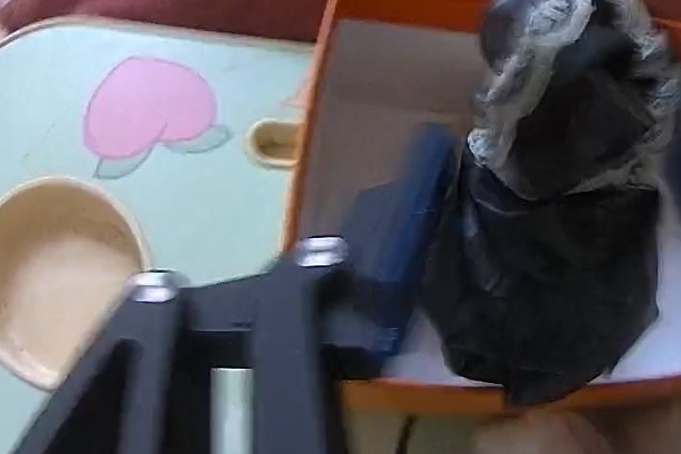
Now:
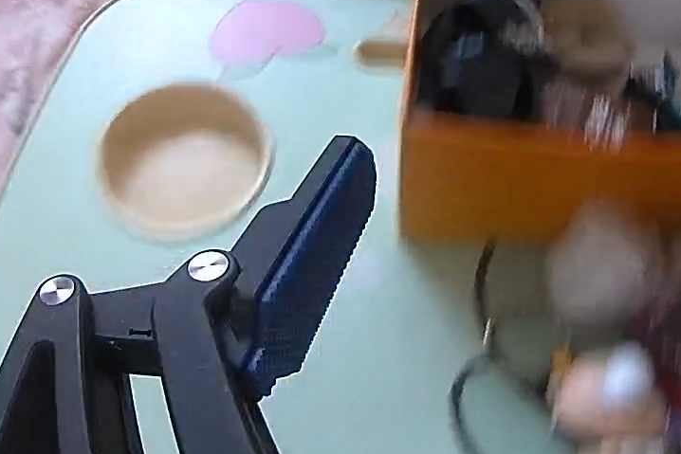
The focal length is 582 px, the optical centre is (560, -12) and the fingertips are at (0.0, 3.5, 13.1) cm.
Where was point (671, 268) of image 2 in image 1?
out of view
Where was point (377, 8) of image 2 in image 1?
[279, 74]
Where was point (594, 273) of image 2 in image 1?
out of view
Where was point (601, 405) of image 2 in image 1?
out of view
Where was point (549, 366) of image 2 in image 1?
out of view
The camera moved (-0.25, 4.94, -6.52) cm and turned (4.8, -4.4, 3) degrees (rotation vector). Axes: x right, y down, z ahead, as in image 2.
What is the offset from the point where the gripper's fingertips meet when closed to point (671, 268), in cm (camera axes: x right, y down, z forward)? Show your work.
Same point in image 1: out of view, so can't triangulate
Depth by eye: about 17.9 cm
Right of the camera: about 3.8 cm
Down from the camera: about 9.6 cm
From the fingertips = (right, down, depth) - fingertips = (3.8, 9.6, 17.9) - (0.0, 3.5, 13.1) = (3.8, 6.1, 4.8) cm
If I closed now, would that point be between the fingertips? no
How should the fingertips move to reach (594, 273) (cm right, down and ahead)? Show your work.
Same point in image 1: out of view, so can't triangulate
Depth by eye: about 16.5 cm
Right of the camera: about 1.1 cm
Down from the camera: about 8.9 cm
From the fingertips = (right, down, depth) - fingertips = (1.1, 8.9, 16.5) - (0.0, 3.5, 13.1) = (1.1, 5.4, 3.4) cm
If I closed now, would that point be between the fingertips? no
